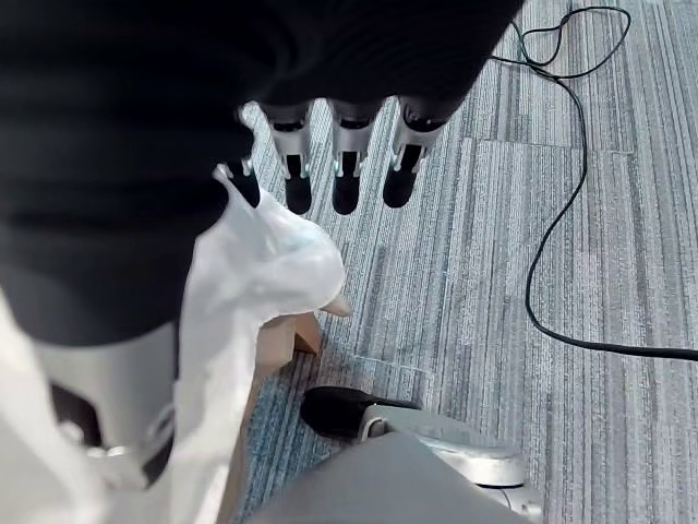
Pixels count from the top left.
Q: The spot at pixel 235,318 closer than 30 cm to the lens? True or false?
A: true
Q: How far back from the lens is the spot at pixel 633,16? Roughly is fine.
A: 81 cm
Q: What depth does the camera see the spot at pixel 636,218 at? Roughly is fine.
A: 65 cm
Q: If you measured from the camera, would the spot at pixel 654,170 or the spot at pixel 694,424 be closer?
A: the spot at pixel 694,424
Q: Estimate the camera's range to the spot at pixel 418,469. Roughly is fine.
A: 19 cm
